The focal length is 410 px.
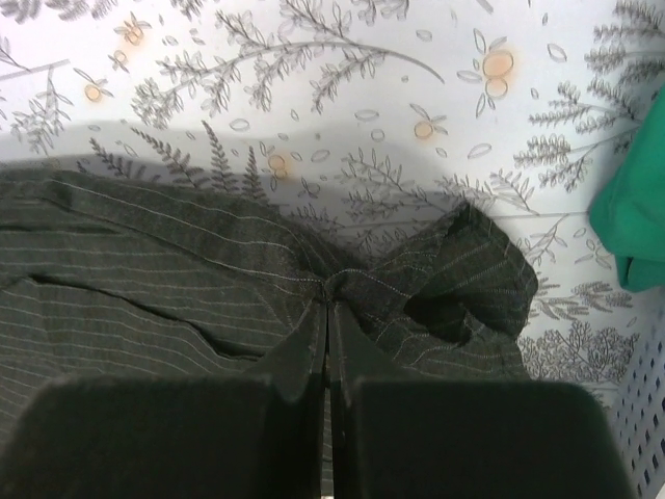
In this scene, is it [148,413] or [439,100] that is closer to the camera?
[148,413]

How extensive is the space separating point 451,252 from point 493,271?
22 millimetres

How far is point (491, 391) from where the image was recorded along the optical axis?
0.033m

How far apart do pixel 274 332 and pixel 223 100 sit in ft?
0.420

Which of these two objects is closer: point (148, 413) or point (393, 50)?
point (148, 413)

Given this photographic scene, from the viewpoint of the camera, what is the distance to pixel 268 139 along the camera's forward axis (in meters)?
0.215

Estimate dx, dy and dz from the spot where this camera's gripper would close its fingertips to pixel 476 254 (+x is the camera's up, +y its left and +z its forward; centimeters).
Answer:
(1.9, -6.9, 4.3)

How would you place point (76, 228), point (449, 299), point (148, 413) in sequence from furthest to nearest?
1. point (76, 228)
2. point (449, 299)
3. point (148, 413)

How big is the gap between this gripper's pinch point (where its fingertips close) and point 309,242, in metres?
0.071

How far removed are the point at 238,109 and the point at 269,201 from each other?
5.1 centimetres

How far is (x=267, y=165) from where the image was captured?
0.728ft

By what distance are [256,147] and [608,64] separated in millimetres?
168

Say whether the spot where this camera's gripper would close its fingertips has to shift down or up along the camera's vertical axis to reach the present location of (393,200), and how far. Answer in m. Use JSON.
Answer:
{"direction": "up", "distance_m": 0.048}

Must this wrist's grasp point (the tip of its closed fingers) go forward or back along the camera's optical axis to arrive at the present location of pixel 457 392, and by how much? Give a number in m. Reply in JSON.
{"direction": "back", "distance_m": 0.116}

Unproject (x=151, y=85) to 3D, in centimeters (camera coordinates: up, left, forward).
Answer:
(8.8, 9.5, 21.1)

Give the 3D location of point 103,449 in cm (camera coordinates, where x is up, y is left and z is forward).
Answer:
(-1.5, 1.7, 3.1)

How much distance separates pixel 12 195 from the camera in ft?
0.775

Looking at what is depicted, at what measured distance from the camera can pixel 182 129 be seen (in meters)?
0.220

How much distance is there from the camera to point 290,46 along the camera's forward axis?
192 mm

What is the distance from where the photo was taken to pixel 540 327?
0.242m

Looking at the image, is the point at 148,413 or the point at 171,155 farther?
the point at 171,155

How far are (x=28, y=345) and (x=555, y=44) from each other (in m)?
0.367

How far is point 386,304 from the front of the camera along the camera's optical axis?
14.2 cm

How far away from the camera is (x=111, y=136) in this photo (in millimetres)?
229

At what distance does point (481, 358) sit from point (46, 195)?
26.0 centimetres

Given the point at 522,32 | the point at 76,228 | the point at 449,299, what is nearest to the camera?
the point at 522,32

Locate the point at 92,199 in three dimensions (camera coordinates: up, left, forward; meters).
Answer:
(0.031, 0.135, 0.228)
